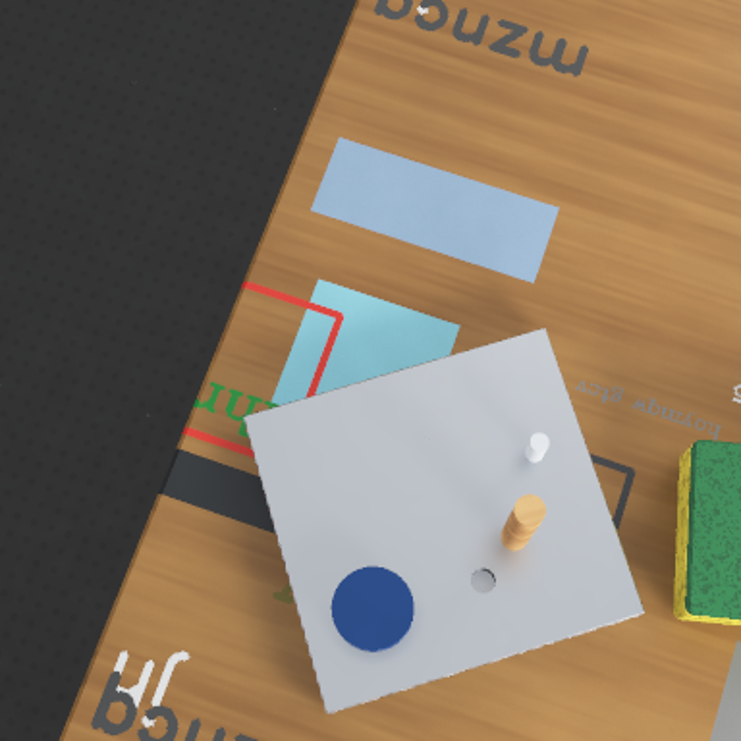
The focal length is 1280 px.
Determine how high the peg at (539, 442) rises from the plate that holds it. about 0.020 m
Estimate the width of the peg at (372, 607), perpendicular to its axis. about 0.030 m
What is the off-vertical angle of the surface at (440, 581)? about 90°
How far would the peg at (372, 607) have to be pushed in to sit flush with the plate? about 0.012 m
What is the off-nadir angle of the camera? about 15°
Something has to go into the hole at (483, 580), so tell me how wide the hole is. about 0.009 m
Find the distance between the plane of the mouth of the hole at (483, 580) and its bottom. about 0.008 m
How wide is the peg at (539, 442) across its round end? about 0.007 m
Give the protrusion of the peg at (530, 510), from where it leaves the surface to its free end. about 0.064 m
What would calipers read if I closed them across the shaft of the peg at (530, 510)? about 0.011 m
